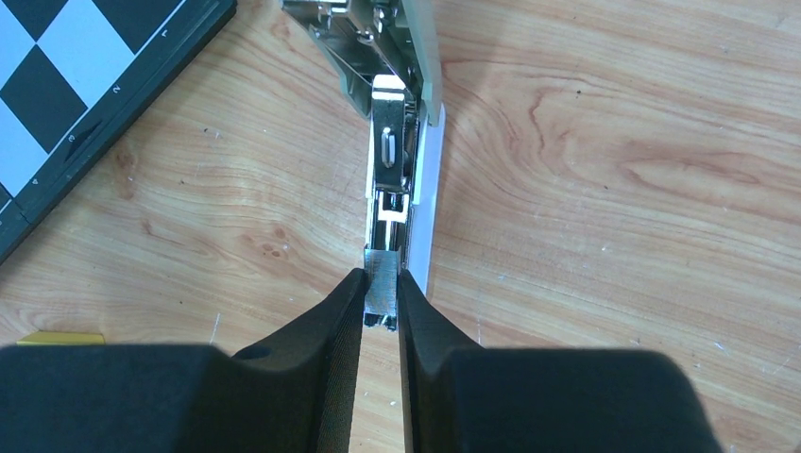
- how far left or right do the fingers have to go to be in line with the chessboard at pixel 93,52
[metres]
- 0.127 m left
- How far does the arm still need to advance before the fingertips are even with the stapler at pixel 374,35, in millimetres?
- 9 mm
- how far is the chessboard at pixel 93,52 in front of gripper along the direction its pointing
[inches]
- 3.5 in
